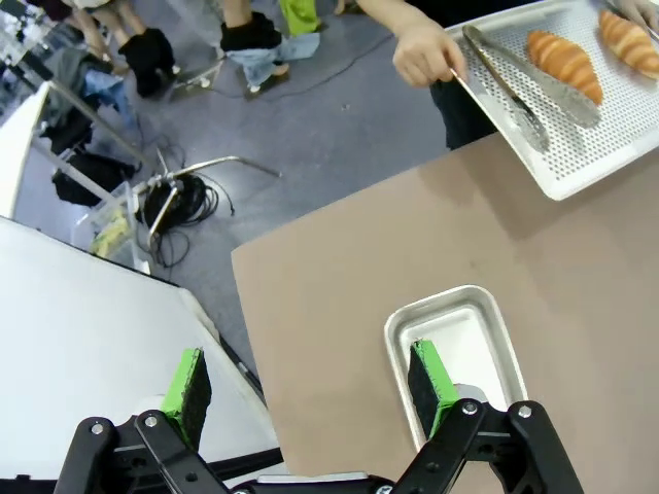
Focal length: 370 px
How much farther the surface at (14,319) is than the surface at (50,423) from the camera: nine centimetres.
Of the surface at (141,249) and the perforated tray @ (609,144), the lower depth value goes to the perforated tray @ (609,144).
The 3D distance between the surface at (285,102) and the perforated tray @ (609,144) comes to one hundred seventy-four centimetres.
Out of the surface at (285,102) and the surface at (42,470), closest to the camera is the surface at (42,470).
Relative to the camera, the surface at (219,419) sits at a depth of one hundred eleven centimetres.
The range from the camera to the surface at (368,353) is forty-six centimetres.
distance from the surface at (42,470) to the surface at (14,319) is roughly thirty-eight centimetres
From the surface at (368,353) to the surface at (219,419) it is eighty-eight centimetres.
